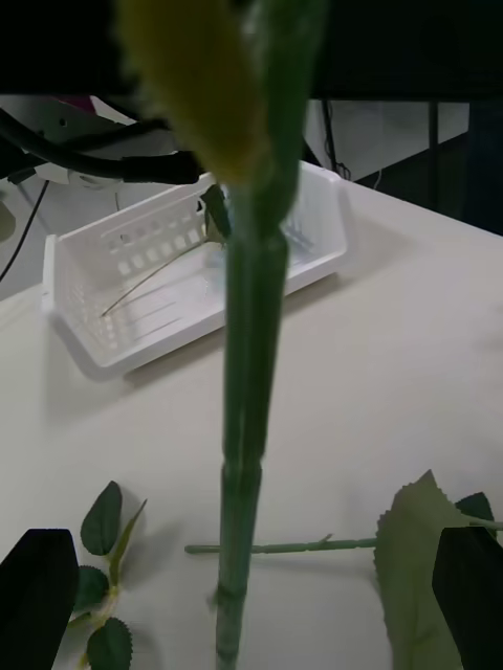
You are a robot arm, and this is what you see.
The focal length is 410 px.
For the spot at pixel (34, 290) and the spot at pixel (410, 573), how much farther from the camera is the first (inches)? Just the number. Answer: 22
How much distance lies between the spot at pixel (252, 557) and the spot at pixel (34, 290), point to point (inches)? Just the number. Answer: 27
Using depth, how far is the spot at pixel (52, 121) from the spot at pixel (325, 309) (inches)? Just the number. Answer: 15
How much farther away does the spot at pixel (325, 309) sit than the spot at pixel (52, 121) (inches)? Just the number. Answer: 13
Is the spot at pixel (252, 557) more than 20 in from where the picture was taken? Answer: No
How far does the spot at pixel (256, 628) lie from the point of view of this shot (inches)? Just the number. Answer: 10
